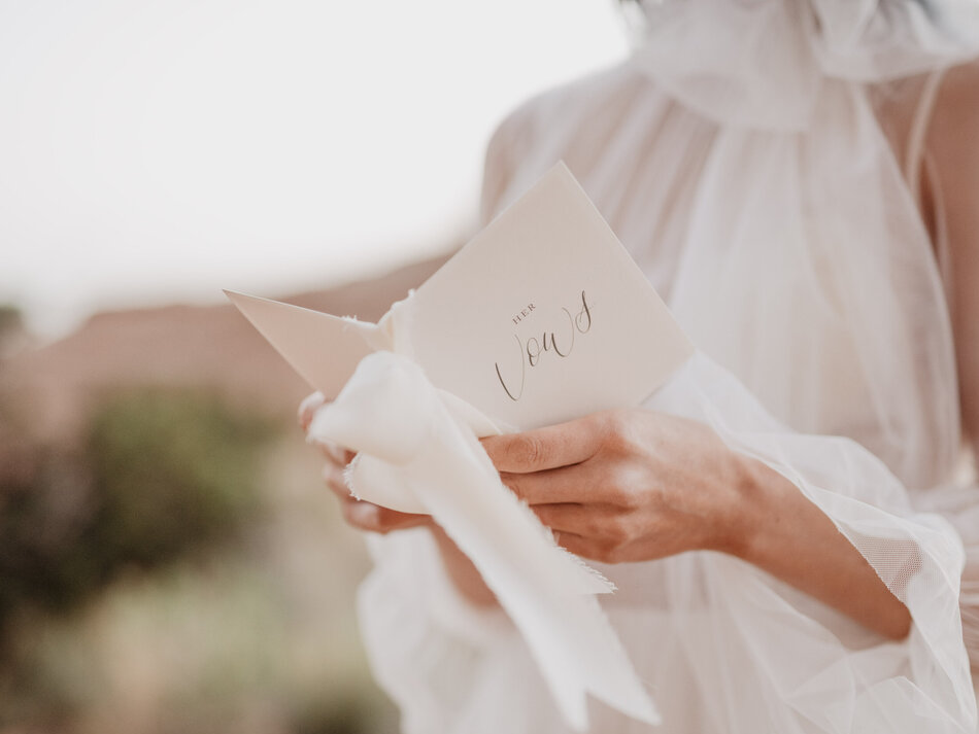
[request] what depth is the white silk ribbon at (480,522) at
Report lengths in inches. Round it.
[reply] Maybe 15 in.
